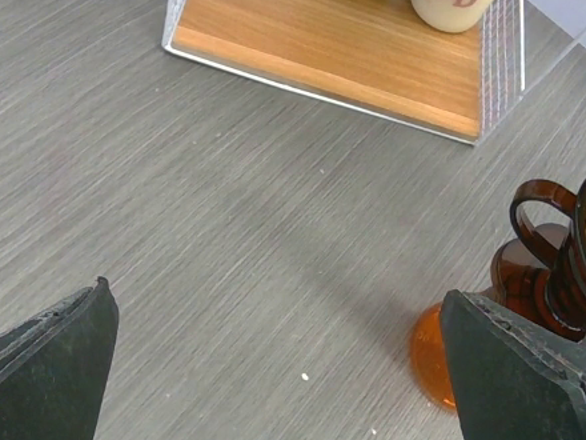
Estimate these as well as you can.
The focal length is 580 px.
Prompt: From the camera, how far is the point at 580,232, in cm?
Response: ~26.1 centimeters.

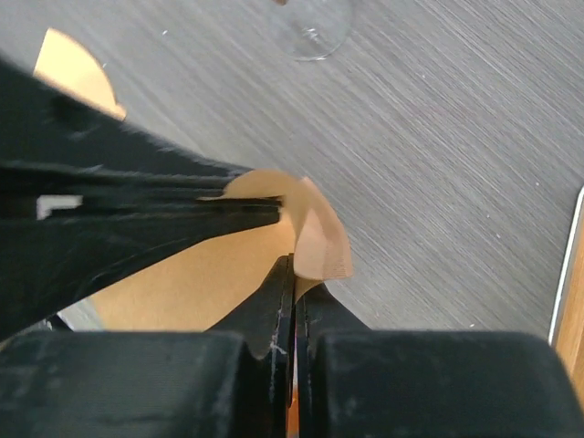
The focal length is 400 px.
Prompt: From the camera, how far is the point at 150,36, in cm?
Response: ~41.8 centimeters.

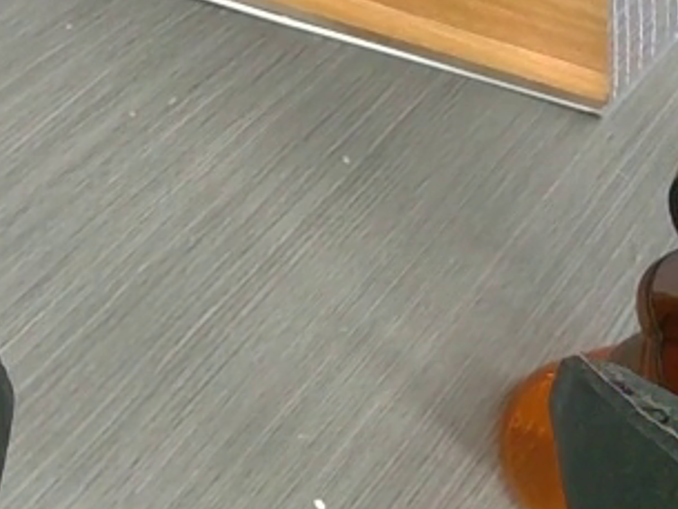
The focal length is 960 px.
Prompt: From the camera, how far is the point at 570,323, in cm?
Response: ~48.9 centimeters.

